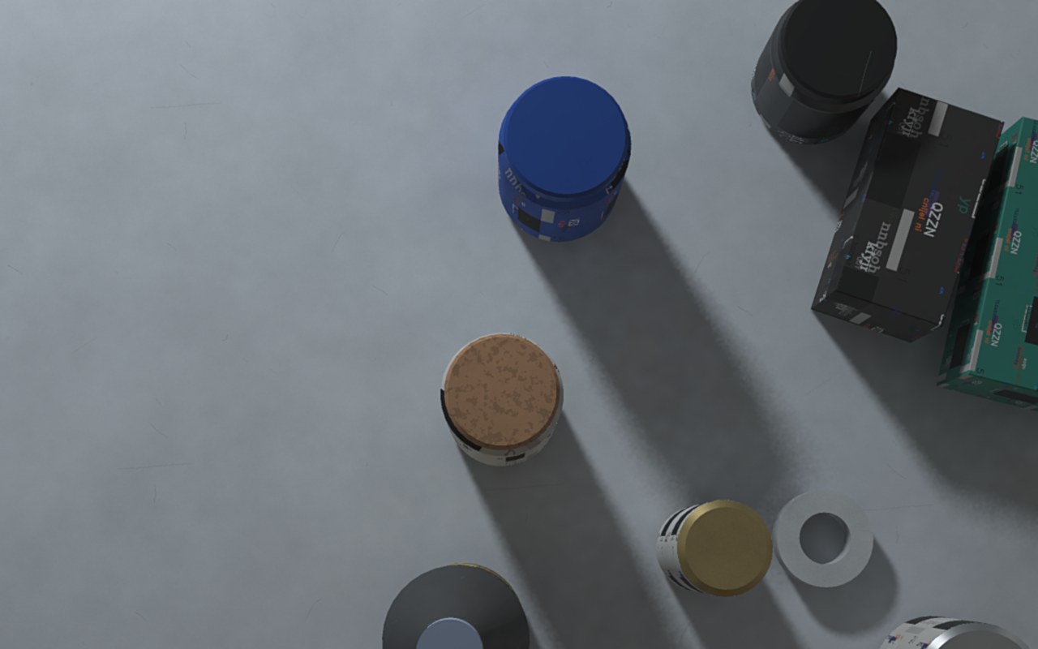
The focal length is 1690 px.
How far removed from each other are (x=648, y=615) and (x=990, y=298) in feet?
0.94

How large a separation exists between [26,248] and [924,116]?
1.866 ft

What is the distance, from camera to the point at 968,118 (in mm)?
1018

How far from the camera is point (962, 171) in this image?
1013 millimetres

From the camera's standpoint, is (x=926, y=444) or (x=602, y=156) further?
(x=926, y=444)

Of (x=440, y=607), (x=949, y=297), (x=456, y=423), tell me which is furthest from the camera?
(x=949, y=297)

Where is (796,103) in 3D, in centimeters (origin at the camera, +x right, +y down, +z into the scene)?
(16.7, -13.3, 101.5)

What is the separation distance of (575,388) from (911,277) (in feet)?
0.72

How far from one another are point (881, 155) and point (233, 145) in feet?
1.35

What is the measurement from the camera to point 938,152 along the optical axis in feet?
3.33

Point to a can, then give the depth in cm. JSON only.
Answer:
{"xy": [715, 548], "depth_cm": 92.7}

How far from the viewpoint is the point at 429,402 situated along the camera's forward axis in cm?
107.0

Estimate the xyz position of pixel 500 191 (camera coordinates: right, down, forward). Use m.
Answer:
(-0.011, -0.083, 1.061)

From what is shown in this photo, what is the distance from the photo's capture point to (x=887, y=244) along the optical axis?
1007 millimetres

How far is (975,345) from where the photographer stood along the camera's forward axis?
100.4 cm

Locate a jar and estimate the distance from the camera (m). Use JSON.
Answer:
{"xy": [562, 158], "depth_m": 0.961}

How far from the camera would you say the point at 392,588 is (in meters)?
1.05

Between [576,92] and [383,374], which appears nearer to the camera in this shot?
[576,92]

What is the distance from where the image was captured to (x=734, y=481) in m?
1.06
